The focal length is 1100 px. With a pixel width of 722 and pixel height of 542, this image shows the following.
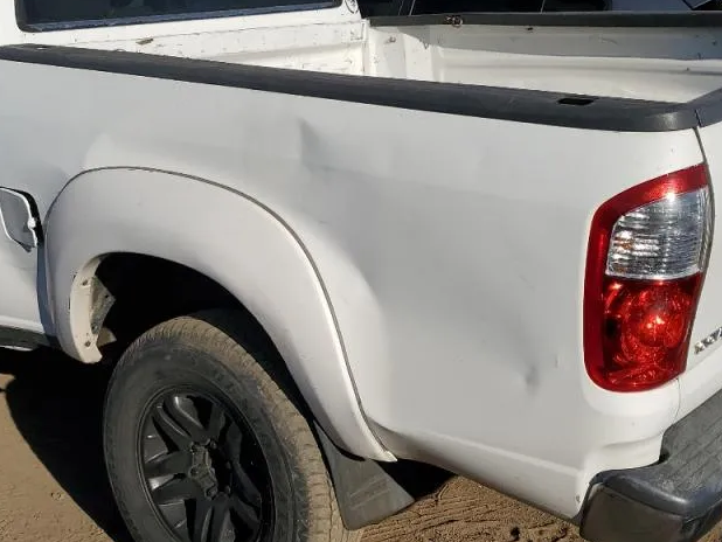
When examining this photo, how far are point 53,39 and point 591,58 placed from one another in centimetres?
184

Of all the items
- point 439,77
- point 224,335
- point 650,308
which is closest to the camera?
point 650,308

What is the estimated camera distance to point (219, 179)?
2.67m

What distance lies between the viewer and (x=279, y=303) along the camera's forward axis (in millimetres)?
2569

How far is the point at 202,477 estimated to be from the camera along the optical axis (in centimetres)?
309

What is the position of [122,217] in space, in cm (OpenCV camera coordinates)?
(-62, -14, 286)

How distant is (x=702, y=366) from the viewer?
7.80 ft

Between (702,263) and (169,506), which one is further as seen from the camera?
(169,506)

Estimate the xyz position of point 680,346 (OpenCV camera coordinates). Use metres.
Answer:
(0.64, 0.15, 2.26)

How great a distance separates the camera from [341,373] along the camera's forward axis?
253 cm

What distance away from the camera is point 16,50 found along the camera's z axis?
3263mm

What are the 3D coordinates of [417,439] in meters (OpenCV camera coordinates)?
(0.13, 0.38, 2.48)

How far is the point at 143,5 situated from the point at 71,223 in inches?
47.9

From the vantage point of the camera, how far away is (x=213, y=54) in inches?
155

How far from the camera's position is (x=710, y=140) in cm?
216

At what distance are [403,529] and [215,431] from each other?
0.92 metres

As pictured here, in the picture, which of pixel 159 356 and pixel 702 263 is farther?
pixel 159 356

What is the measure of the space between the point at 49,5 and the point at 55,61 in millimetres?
549

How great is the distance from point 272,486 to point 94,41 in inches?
65.8

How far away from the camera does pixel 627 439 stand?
7.37 ft

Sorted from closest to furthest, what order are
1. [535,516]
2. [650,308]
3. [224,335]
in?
[650,308] < [224,335] < [535,516]

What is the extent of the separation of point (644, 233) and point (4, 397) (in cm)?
348

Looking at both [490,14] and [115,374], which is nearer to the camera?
[115,374]
